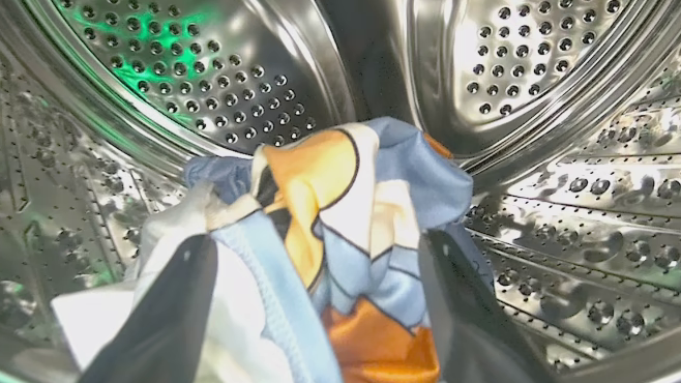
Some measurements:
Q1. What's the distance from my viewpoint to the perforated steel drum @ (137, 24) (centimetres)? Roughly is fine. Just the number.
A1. 38

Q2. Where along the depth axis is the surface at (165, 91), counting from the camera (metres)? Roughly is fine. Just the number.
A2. 0.41

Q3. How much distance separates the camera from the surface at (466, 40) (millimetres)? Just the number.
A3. 387

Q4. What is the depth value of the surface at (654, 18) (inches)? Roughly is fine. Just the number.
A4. 14

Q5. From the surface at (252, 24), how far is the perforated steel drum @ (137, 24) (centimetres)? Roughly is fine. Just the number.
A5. 9

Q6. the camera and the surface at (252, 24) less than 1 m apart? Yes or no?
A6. Yes.

